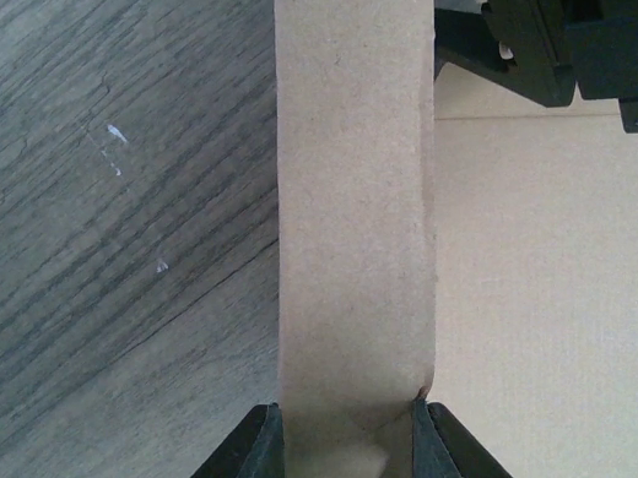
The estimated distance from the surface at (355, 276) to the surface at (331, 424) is 2.8 cm.
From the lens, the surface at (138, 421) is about 21.9 cm away.
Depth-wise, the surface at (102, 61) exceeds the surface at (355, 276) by 13.7 cm.
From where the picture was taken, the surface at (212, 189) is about 22.0 cm away.
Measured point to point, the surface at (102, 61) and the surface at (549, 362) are 24.3 cm apart.
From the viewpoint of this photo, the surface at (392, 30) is 8.8 cm away.
